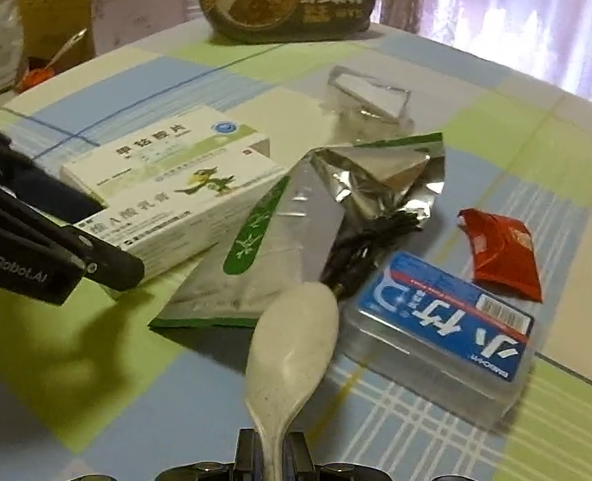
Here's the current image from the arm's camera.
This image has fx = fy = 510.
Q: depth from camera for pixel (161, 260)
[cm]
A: 26.0 cm, roughly.
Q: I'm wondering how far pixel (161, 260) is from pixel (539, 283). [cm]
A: Looks like 21.4 cm.
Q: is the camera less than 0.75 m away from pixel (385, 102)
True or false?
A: true
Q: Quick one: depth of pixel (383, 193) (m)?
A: Roughly 0.286 m.
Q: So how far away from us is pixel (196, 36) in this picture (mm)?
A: That's 572 mm.
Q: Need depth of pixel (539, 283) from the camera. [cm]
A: Depth: 28.1 cm.
